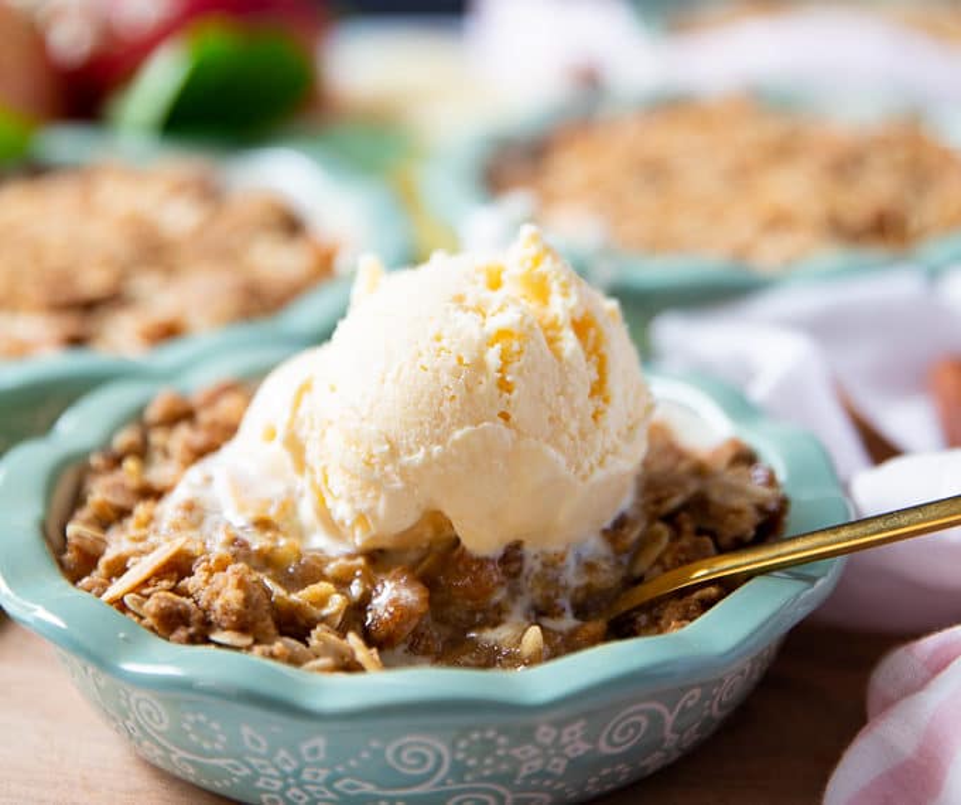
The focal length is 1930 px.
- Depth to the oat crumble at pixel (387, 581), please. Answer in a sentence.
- The camera is 11.4 inches from the oat crumble at pixel (387, 581).
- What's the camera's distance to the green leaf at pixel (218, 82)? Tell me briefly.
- Depth: 21.5 inches.
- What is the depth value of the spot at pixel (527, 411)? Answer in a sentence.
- I'd say 11.5 inches.
